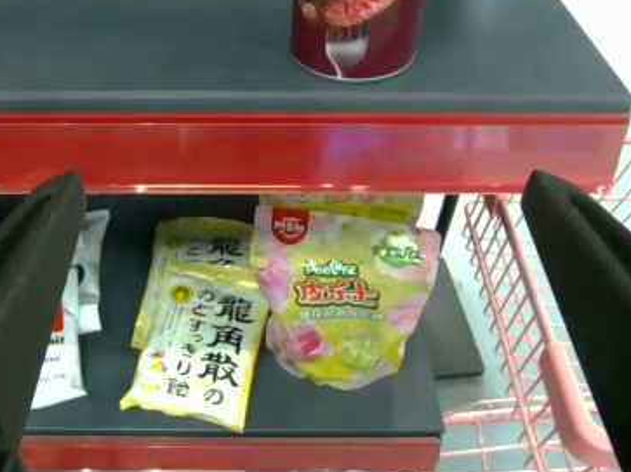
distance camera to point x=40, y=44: 29.3 centimetres
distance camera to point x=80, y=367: 60.6 centimetres
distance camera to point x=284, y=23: 31.8 centimetres
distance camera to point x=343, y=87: 27.5 centimetres
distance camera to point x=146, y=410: 58.2 centimetres
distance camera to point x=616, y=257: 10.6 centimetres
